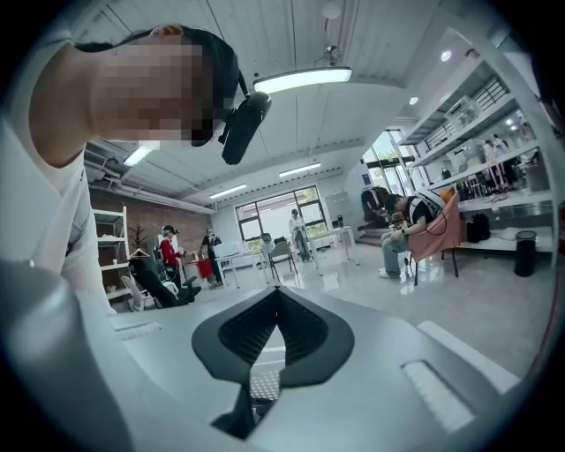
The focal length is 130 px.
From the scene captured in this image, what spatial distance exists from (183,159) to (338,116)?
127.02 inches

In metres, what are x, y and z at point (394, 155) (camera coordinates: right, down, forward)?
(5.207, -3.112, 4.696)

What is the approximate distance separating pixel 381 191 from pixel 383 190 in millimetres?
99

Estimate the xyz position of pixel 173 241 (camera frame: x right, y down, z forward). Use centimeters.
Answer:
(-245.7, 41.7, 255.6)

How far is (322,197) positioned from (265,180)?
1.980 m

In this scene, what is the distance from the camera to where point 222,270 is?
2399 mm

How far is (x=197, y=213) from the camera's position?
446.6 cm

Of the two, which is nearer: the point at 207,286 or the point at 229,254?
the point at 229,254

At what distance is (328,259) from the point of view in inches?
124.32

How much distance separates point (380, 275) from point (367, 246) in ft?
6.324

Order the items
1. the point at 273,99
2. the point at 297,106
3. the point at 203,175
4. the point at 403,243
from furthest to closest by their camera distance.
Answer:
1. the point at 203,175
2. the point at 297,106
3. the point at 273,99
4. the point at 403,243

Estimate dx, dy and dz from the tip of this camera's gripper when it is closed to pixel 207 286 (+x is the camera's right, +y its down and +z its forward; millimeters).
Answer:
(-1953, 1640, 3015)

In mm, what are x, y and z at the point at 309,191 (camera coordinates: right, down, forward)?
(950, -1085, 4397)

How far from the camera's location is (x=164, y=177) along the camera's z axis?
2465 millimetres

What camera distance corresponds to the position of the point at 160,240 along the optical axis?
7.225 ft

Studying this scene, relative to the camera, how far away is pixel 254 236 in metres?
4.361

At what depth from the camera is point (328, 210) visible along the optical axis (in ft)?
14.052

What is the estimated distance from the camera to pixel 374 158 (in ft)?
15.564

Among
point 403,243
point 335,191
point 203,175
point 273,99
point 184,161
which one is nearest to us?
point 403,243

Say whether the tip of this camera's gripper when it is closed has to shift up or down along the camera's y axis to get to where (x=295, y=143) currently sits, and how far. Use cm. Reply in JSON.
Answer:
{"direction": "up", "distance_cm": 189.6}

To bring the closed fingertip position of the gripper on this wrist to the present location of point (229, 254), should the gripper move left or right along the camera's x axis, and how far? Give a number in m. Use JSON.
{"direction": "left", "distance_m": 0.976}

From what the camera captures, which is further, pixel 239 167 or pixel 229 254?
pixel 239 167

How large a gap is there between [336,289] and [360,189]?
13.321ft

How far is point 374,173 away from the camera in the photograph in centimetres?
472.9

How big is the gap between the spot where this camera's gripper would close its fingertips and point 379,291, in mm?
1747

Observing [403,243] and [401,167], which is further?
[401,167]

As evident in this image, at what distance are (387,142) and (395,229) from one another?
6.290 metres
